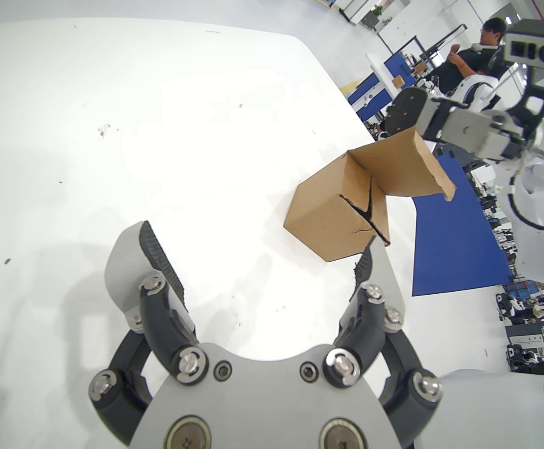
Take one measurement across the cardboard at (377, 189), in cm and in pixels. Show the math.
Actual span ~ 15.6 cm
Endpoints: (302, 242), (431, 153)
Apparent span = sqrt((431 - 302)**2 + (242 - 153)**2) = 157 px
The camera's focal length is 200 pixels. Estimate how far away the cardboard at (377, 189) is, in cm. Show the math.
Depth = focal length * actual span / apparent span = 200 * 15.6 / 157 = 19.9 cm
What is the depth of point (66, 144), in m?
0.138
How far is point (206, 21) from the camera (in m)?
1.469
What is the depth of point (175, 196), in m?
0.175
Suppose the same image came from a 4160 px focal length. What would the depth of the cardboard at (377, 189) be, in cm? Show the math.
Depth = focal length * actual span / apparent span = 4160 * 15.6 / 157 = 413.4 cm
